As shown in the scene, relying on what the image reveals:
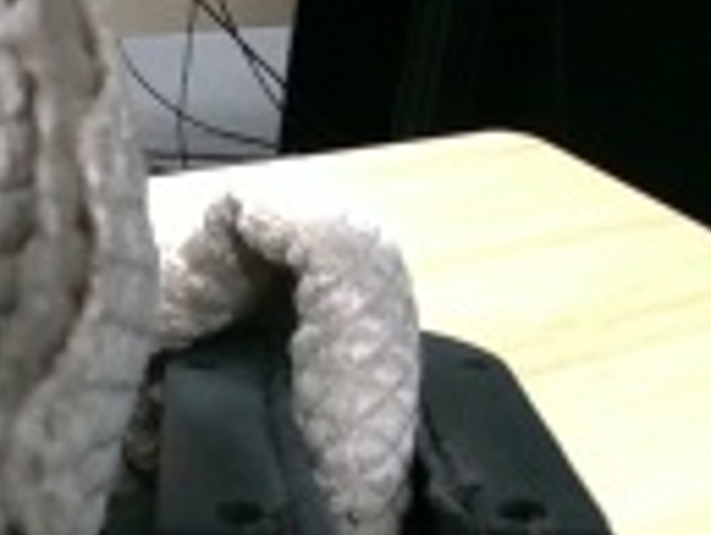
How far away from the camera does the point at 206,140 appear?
2.164 metres

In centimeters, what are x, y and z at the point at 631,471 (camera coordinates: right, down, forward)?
(9.7, 7.3, 43.5)

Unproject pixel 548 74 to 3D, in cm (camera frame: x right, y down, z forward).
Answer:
(24.0, -24.3, 158.0)

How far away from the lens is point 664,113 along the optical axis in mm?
1443

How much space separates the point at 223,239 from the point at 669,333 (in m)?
0.456

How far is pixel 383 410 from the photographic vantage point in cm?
9.1

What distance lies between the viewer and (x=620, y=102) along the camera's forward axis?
4.886 ft

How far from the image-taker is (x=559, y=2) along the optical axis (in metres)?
1.553

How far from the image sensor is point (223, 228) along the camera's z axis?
0.335ft

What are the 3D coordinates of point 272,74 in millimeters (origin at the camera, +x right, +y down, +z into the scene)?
(-137, -303, 1918)

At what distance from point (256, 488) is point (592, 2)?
4.905 feet

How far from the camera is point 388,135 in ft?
5.715

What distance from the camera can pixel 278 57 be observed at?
191.2 centimetres

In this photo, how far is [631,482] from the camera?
428mm
